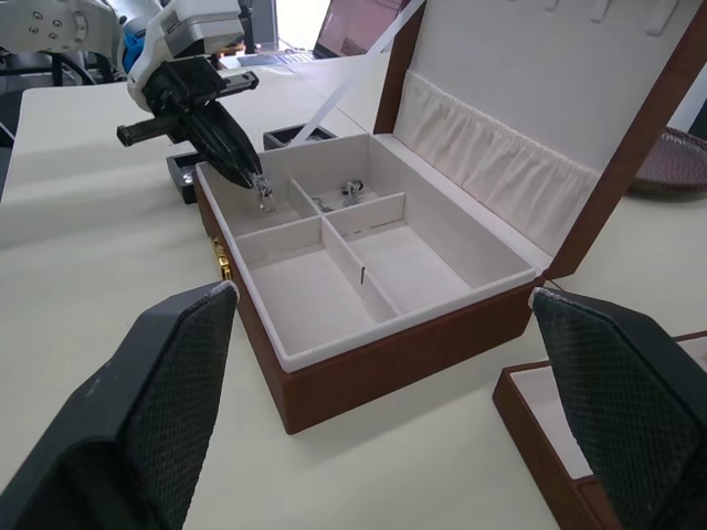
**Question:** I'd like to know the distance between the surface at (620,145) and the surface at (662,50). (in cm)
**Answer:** 4.7 cm.

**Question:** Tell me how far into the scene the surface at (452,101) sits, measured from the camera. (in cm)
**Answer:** 34.2 cm.

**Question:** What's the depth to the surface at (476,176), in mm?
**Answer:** 328 mm.

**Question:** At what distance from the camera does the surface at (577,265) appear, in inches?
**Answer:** 10.5 in.

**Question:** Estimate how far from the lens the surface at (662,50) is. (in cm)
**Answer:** 20.8 cm.

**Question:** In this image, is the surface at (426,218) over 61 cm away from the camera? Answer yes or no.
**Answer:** No.

